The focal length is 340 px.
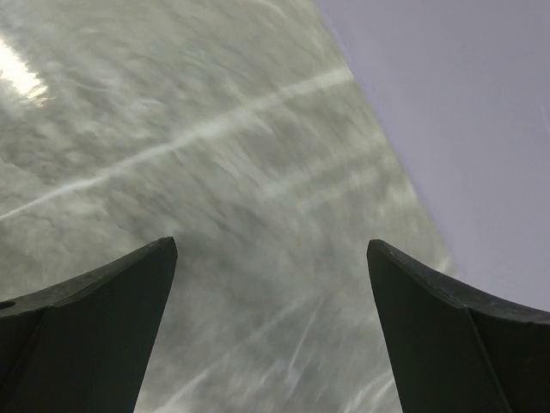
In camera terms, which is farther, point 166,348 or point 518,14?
point 518,14

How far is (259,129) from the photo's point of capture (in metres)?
0.178

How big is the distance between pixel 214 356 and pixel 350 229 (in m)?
0.108

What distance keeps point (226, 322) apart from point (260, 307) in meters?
0.021

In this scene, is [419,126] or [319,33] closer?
[319,33]

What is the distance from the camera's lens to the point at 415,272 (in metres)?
0.102

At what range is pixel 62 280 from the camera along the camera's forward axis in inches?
5.80

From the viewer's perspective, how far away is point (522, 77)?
25.7cm

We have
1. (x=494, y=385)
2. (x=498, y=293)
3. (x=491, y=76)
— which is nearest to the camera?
(x=494, y=385)

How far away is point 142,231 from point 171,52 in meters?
0.084

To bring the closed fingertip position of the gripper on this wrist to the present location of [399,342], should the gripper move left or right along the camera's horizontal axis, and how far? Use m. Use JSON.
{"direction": "right", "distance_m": 0.044}

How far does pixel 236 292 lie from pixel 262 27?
139mm

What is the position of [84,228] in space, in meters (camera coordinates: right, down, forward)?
(-0.087, 0.011, 0.149)

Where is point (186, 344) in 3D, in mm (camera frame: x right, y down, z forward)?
(-50, 73, 175)

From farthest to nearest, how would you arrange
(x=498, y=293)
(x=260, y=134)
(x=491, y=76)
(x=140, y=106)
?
(x=498, y=293) > (x=491, y=76) > (x=260, y=134) > (x=140, y=106)

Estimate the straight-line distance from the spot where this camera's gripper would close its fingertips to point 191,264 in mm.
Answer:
48

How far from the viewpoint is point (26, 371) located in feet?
0.214

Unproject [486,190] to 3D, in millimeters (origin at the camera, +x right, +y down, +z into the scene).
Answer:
(155, -11, 252)

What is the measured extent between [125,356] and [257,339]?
100 millimetres

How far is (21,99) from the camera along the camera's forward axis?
13.3cm

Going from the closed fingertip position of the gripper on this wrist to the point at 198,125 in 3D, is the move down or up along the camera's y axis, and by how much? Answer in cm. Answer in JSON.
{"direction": "up", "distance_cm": 5.7}

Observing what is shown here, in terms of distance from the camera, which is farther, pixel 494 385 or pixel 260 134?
pixel 260 134

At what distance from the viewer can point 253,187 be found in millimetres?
181

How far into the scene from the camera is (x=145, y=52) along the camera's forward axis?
150 millimetres

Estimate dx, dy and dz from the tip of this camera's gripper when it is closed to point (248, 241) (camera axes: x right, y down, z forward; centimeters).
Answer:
(-1.2, 0.1, 3.4)

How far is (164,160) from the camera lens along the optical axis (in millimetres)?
159
